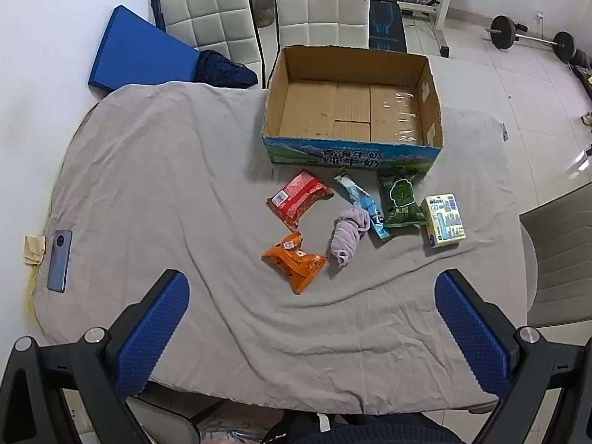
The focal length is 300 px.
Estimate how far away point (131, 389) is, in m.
0.066
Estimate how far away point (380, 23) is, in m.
1.693
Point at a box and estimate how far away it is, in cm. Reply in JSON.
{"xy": [353, 106], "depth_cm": 67.5}
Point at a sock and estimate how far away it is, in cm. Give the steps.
Position in the image: (348, 235)
Edge pixels: (333, 257), (362, 208)
Apparent span = sqrt((362 - 333)**2 + (257 - 208)**2) = 57 px
True span ~ 10.0 cm
Distance from the camera = focal length * true span / apparent span = 300 * 10.0 / 57 = 52.6 cm
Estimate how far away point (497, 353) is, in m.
0.066
